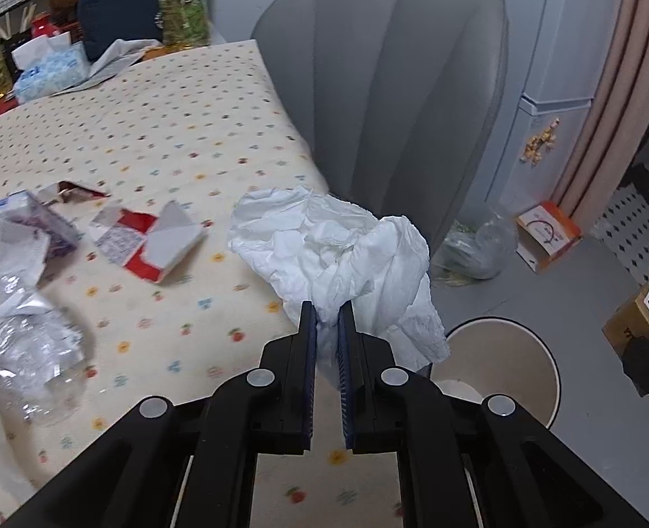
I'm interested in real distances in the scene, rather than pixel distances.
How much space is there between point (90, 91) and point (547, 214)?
4.779ft

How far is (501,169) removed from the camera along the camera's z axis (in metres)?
0.951

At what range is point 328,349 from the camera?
118mm

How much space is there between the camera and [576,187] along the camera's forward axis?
1.083 meters

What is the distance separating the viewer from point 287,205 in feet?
0.446

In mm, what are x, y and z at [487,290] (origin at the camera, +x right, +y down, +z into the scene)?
(542, 100, 1067)

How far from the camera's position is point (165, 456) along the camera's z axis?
5.7cm

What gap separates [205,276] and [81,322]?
3.41 inches

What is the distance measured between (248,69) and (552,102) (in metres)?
0.862

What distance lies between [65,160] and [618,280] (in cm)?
172.7

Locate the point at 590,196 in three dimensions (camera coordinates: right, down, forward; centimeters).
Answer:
(103.5, -22.8, 103.8)

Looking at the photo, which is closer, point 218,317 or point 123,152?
point 218,317

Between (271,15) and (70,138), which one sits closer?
(70,138)

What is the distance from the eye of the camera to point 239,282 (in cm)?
19.8

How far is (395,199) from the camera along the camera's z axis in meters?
0.577

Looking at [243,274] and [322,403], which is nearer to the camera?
[322,403]

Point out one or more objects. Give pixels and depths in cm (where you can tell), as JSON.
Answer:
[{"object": "purple wrapper", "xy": [41, 224], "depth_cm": 15.7}, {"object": "bin", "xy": [498, 370], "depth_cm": 61.7}, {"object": "crushed clear plastic bottle", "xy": [25, 353]}, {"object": "crumpled white tissue wad", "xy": [340, 246], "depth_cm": 12.1}, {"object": "dotted tablecloth", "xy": [165, 156], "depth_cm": 27.5}]

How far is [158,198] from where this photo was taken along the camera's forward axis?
0.788 feet
